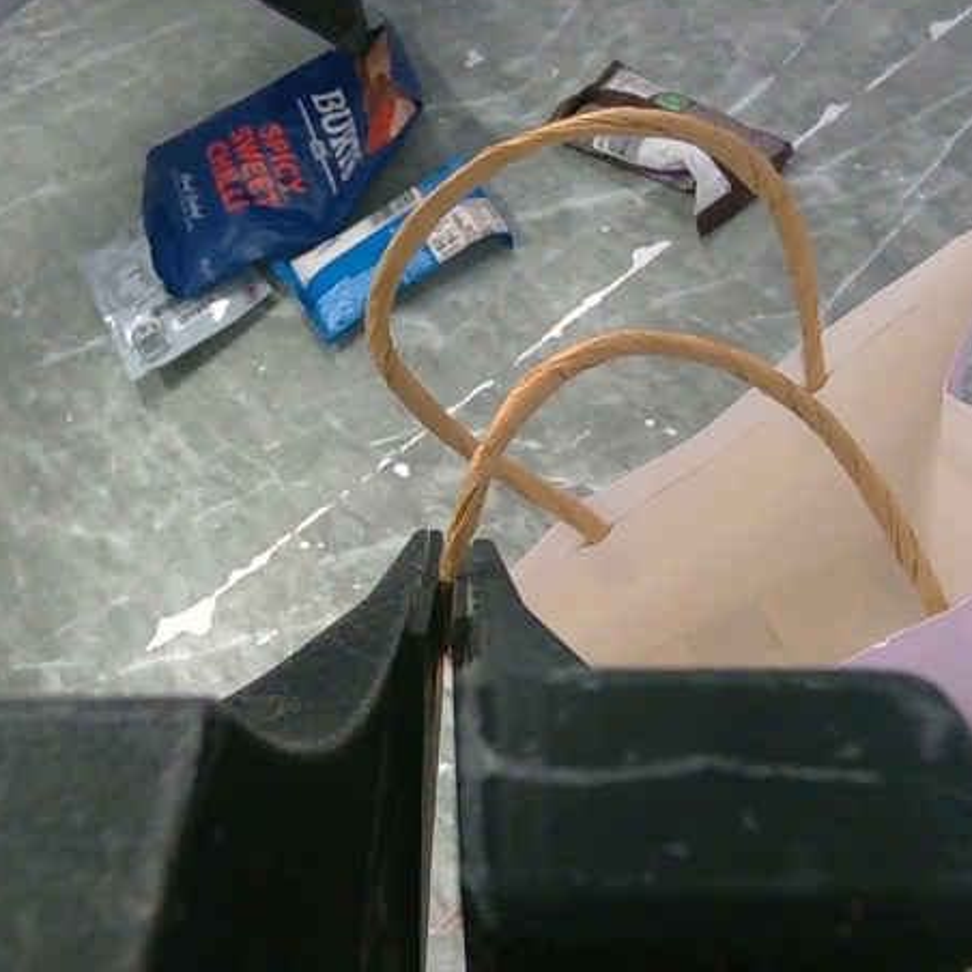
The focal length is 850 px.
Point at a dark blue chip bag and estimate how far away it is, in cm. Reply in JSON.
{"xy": [265, 177], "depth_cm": 48.0}
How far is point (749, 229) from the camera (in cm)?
41.8
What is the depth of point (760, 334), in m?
0.395
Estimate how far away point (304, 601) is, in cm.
40.5
